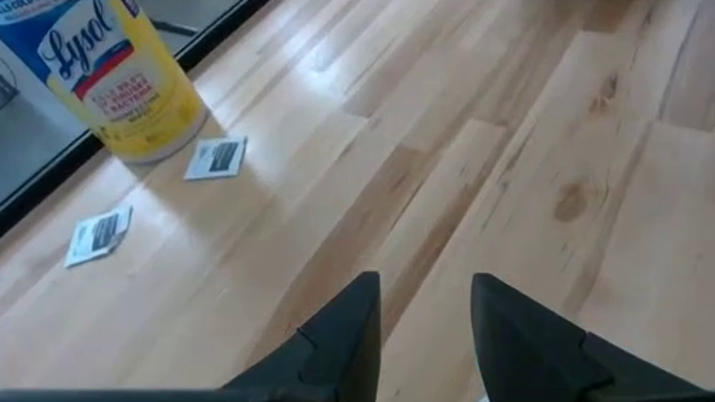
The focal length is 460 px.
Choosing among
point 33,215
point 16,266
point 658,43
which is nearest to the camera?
point 658,43

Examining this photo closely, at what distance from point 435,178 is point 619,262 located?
0.147m

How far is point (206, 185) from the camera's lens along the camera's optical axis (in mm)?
440

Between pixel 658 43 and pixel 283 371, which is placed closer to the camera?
pixel 283 371

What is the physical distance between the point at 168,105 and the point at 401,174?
24.0 cm

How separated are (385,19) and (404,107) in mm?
161

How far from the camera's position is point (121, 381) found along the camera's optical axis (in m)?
0.333

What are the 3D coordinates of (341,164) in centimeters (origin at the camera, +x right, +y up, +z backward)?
(-1.3, 3.2, -40.8)

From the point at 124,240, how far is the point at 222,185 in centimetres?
9.9

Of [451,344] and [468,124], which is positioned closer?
[451,344]

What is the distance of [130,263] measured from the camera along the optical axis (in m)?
0.404

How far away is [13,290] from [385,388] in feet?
1.168

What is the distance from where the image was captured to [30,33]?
0.371m

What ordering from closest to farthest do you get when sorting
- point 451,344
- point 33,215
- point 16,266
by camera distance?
point 451,344 < point 16,266 < point 33,215

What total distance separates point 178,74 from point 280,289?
255mm

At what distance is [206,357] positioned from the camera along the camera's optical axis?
0.325 metres

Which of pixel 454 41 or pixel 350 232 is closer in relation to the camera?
pixel 350 232

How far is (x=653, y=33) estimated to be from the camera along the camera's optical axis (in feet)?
1.313

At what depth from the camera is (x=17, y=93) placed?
2.851 m

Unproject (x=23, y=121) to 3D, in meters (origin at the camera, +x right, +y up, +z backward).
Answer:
(-1.800, 0.428, -2.606)

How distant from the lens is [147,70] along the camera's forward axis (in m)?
0.429

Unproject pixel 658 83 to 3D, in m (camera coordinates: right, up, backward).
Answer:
(0.248, 0.097, -0.363)

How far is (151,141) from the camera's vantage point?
463 mm
